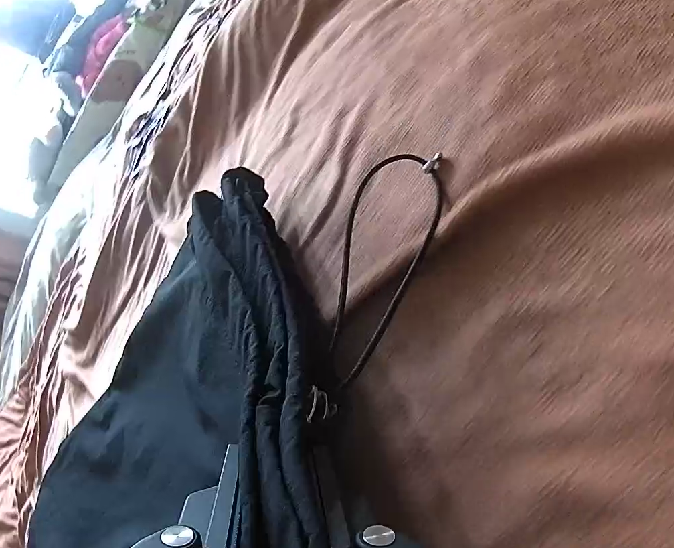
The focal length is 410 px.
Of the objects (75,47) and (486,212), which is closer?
(486,212)

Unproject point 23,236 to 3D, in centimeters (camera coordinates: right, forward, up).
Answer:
(-114.3, 126.2, 20.1)

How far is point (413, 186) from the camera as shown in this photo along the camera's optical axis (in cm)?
19.7

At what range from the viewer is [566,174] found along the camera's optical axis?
0.483 ft

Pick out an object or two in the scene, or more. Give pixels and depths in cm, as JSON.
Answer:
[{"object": "drawstring", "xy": [347, 249], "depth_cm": 21.0}]

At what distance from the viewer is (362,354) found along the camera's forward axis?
0.18m

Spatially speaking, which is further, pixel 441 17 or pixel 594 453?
pixel 441 17

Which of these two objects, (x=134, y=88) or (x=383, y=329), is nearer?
(x=383, y=329)

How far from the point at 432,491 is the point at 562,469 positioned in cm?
4.8

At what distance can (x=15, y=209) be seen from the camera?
1.22 metres

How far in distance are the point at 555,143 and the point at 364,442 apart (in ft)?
0.48

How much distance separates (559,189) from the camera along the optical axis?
0.15m

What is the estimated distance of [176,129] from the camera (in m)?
0.48

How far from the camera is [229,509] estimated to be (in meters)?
0.08

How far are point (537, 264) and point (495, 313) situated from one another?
0.081 ft

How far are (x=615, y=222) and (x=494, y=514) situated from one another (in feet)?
0.35

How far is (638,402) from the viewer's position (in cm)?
9.9

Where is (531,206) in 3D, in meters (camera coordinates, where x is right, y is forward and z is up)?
(0.077, 0.154, 0.029)
